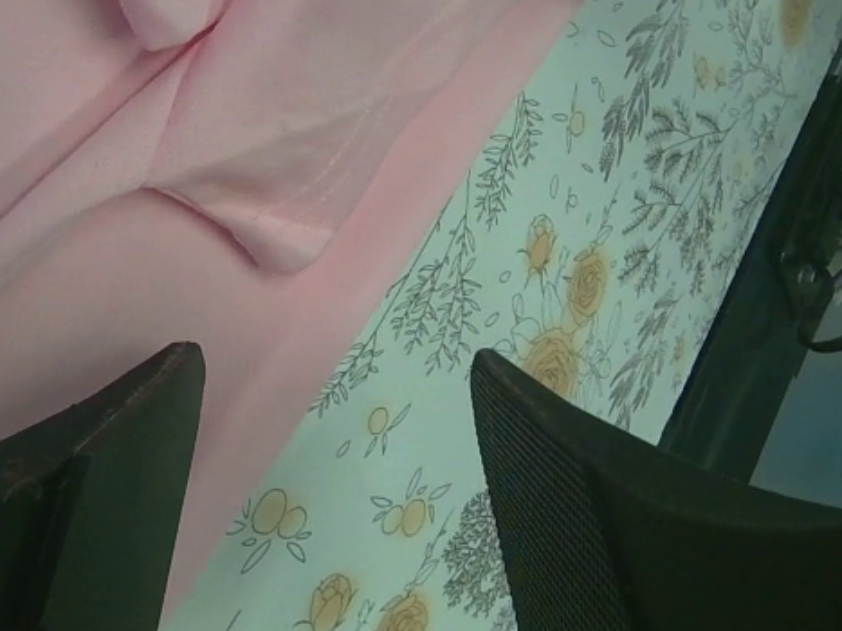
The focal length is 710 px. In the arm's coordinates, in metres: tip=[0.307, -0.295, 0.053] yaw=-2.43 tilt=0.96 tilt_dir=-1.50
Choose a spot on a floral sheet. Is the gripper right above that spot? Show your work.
Floral sheet: at (581, 255)
Where the gripper would land: (237, 328)
Gap right in the image ≈ 0.154 m
Gap up in the image ≈ 0.006 m
Image right, in the arm's axes = (cos(yaw), sin(yaw)) = (cos(-2.43), sin(-2.43)) = (-0.757, -0.653)
Image up, in the arm's axes = (-sin(yaw), cos(yaw)) = (0.653, -0.757)
Move = gap right · image right + gap up · image up = 0.154 · (-0.757, -0.653) + 0.006 · (0.653, -0.757) = (-0.113, -0.105) m
New position = tip + move = (0.307, -0.295) + (-0.113, -0.105) = (0.194, -0.400) m
Distance to move = √((-0.113)² + (-0.105)²) = 0.154 m
Lined up (within 0.02 m)? 0.154 ≥ 0.02, so no
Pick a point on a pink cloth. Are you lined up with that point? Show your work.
Pink cloth: at (49, 42)
Where the gripper would land: (237, 328)
Gap right in the image ≈ -0.044 m
Gap up in the image ≈ 0.064 m
Image right, in the arm's axes = (cos(yaw), sin(yaw)) = (cos(-2.43), sin(-2.43)) = (-0.757, -0.653)
Image up, in the arm's axes = (-sin(yaw), cos(yaw)) = (0.653, -0.757)
Move = gap right · image right + gap up · image up = -0.044 · (-0.757, -0.653) + 0.064 · (0.653, -0.757) = (0.075, -0.020) m
New position = tip + move = (0.307, -0.295) + (0.075, -0.020) = (0.382, -0.315) m
Distance to move = √(0.075² + (-0.020)²) = 0.078 m
Lined up (within 0.02 m)? 0.078 ≥ 0.02, so no
